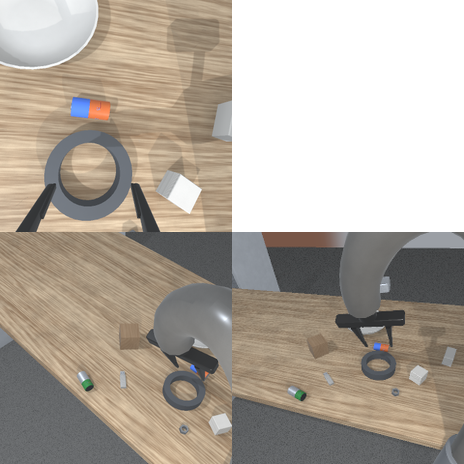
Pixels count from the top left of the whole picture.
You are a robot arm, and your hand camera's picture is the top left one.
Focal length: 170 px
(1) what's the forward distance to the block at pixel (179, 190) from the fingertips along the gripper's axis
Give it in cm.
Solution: 5.3
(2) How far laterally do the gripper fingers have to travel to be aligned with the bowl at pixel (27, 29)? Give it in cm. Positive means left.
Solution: 10.0
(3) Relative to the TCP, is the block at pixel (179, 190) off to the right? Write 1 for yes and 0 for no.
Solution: 1
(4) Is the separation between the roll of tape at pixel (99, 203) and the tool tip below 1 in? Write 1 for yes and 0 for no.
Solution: 0
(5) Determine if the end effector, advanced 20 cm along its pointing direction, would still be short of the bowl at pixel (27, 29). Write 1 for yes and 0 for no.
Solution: 0
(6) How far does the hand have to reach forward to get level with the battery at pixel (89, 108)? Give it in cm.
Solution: 8.9
